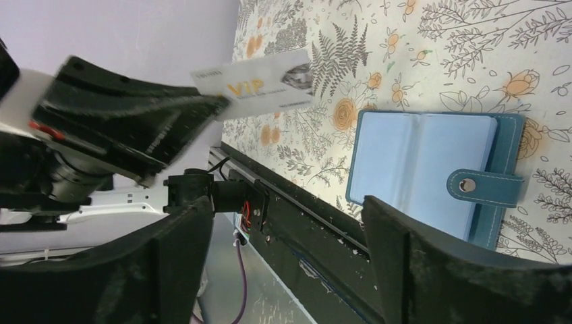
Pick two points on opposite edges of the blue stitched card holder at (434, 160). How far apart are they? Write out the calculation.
True size ≈ 15.5 cm
Opposite edges: (353, 157), (521, 184)
Size in the image = √((521 − 353)² + (184 − 157)²) = 170 px
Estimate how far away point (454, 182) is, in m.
0.20
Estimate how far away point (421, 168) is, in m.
0.25
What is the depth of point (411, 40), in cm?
27.9
